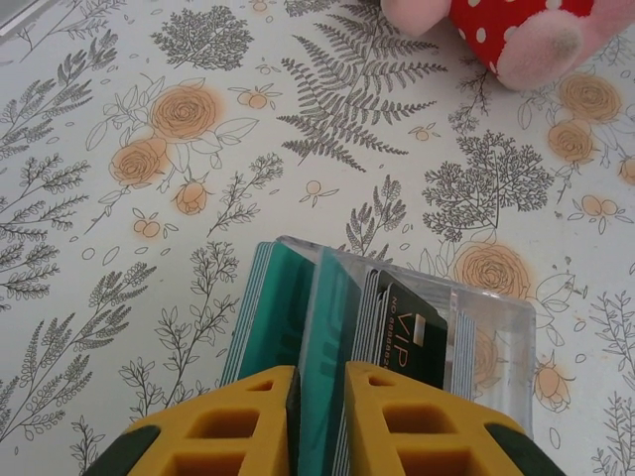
From the camera's viewpoint, the farther of the point at 199,160 and the point at 507,390 is the point at 199,160.
The z-distance from the camera to the point at 245,77 is 9.5 inches.
The vector from the point at 507,390 to the point at 295,397 has a length of 5.5 inches.
The point at 270,95 has a depth from the camera of 9.3 inches.
The camera depth at the point at 518,80 is 8.3 inches.
distance from the point at 437,183 to the point at 245,77 is roughly 5.2 inches
